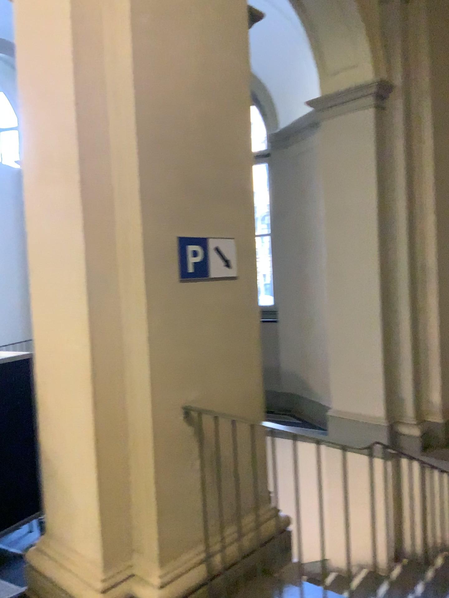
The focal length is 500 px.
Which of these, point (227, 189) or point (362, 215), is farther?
point (362, 215)

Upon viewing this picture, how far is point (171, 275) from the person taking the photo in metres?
2.41

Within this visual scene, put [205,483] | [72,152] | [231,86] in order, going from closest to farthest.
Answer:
[72,152]
[205,483]
[231,86]

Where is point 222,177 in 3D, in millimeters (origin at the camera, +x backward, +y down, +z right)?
(-2684, -621, -7)

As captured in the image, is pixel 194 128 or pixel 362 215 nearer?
pixel 194 128

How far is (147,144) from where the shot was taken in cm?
229

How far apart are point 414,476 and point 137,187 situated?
355 centimetres

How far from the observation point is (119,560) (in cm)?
235

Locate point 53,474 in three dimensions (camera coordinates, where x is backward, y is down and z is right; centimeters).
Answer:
(-249, 91, -85)

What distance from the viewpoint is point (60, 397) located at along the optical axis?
93.9 inches

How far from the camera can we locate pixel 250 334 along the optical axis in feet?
9.27

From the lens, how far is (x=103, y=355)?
7.66 ft

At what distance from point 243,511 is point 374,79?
359 cm

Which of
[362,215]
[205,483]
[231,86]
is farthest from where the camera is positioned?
[362,215]

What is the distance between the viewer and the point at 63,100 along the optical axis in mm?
2240

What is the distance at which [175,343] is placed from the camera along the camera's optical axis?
7.98ft

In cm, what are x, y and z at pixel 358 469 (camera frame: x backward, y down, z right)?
(-452, 161, 122)

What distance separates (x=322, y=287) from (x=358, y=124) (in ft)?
4.91

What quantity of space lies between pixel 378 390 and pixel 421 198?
1.76 m

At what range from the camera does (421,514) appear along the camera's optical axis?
13.8 ft

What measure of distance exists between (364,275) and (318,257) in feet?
1.76

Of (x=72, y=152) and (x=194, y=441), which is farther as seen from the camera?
(x=194, y=441)

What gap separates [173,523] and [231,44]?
8.27 feet
